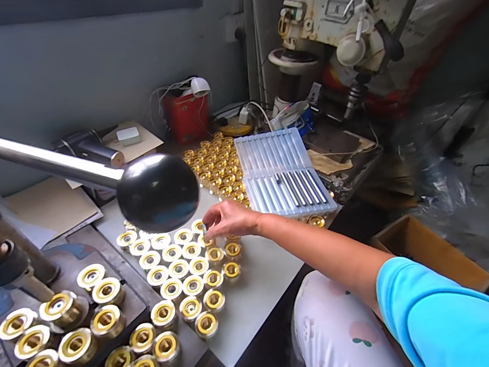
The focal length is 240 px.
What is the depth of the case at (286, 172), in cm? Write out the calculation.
Edge pixels: (277, 130), (297, 217)
Physical span ≈ 27.0 cm
Span in pixels = √((297 - 277)² + (217 - 130)²) = 89 px
Distance from the camera = focal length · physical span / span in pixels = 240 · 27.0 / 89 = 72.8 cm
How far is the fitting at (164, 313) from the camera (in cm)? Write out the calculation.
Edge pixels: (164, 299), (164, 330)
Physical span ≈ 5.6 cm
Span in pixels = 330 - 299 = 31 px
Distance from the camera = focal length · physical span / span in pixels = 240 · 5.6 / 31 = 43.4 cm
